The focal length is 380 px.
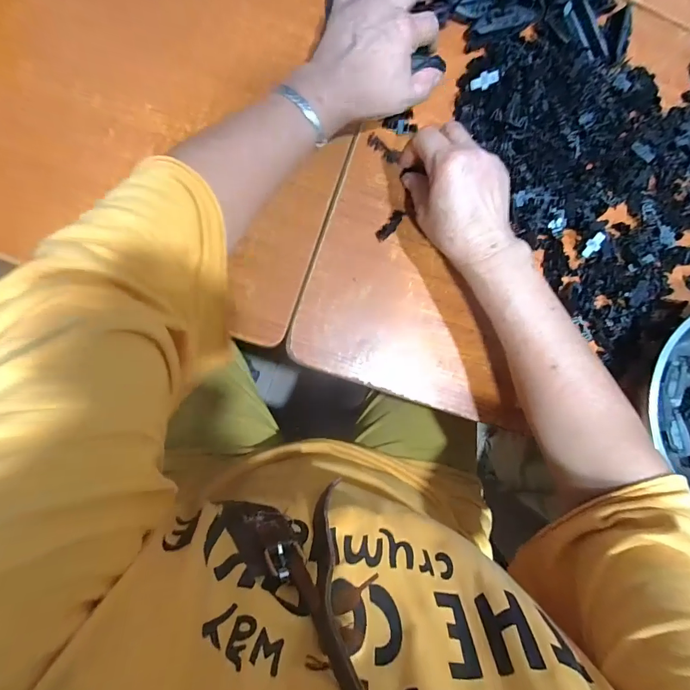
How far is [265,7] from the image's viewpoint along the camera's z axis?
380mm

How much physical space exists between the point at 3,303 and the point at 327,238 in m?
0.257

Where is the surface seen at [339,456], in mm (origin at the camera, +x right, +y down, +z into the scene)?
(-6, 125, 430)

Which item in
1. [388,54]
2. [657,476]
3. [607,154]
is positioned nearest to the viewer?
[657,476]

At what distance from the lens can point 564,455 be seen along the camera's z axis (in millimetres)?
294

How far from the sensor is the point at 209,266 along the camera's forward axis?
0.258m

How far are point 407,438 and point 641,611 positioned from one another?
0.268 m

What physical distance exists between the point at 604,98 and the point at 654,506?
16.05 inches

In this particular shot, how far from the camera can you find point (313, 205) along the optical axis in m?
0.373

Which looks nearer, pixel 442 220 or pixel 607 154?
pixel 442 220

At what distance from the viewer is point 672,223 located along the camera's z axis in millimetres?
422

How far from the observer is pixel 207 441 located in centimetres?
41.3

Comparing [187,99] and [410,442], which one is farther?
[410,442]

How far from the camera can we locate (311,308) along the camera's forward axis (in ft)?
1.208

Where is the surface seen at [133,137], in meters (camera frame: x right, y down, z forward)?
(-0.198, -0.194, 0.359)

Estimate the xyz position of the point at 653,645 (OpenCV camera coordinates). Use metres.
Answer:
(0.158, 0.154, 0.197)

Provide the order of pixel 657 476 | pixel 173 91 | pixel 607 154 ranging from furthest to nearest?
pixel 607 154
pixel 173 91
pixel 657 476

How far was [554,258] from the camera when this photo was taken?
1.293ft

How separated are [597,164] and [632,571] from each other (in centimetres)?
37.8

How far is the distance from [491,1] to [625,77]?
17.1 centimetres

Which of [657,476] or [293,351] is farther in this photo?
[293,351]

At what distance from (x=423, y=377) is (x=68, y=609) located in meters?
0.313

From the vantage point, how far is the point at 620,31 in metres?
0.414
